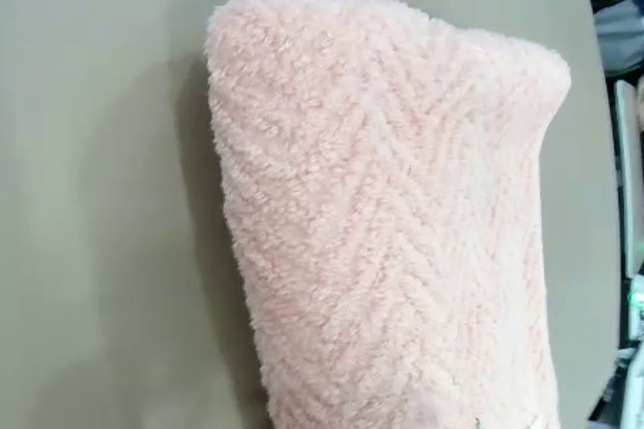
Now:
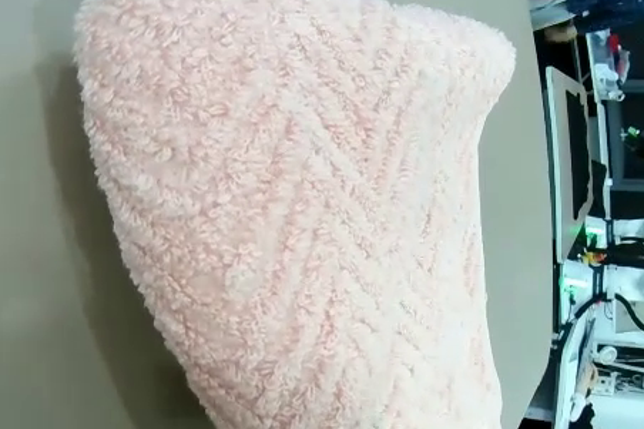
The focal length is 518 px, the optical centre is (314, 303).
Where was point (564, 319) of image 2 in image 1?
[633, 335]
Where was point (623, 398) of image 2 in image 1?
out of view
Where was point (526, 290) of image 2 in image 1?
[590, 293]
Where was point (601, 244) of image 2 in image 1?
out of view
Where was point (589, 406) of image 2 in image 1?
out of view
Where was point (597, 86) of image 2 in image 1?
out of view
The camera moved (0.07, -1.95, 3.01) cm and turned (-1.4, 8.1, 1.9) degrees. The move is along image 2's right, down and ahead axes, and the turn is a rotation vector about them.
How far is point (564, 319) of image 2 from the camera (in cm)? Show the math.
Match in image 1: (633, 335)
Lens distortion: too large to triangulate
Depth by eye ≈ 160.3 cm
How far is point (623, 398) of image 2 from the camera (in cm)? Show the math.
Match in image 1: out of view, so can't triangulate
Depth by eye ≈ 388.4 cm
